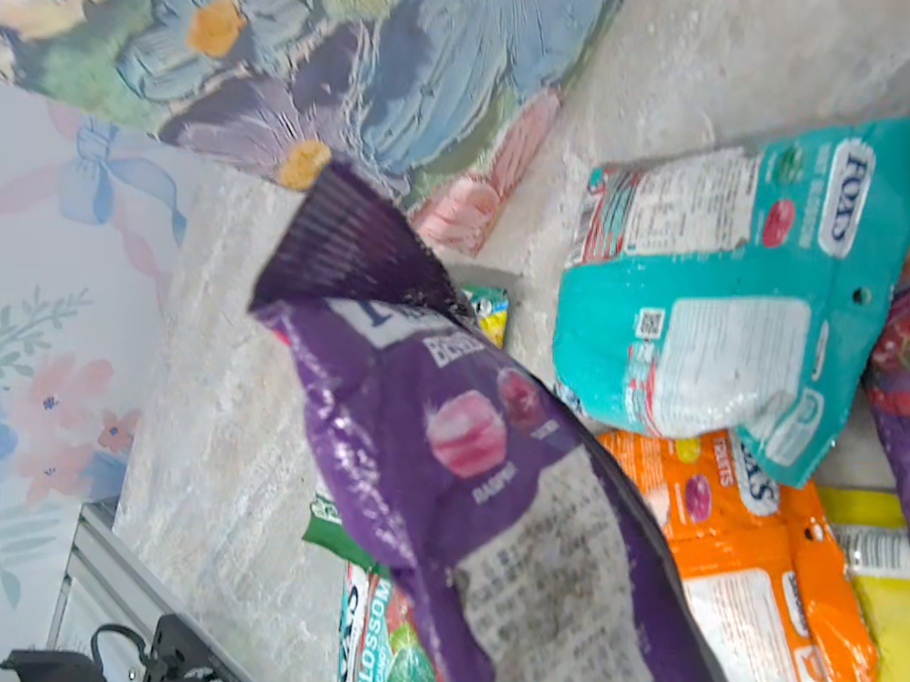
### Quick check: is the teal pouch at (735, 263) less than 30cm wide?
yes

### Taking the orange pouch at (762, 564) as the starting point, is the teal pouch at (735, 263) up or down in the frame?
up

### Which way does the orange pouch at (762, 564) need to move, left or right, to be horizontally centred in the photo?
left

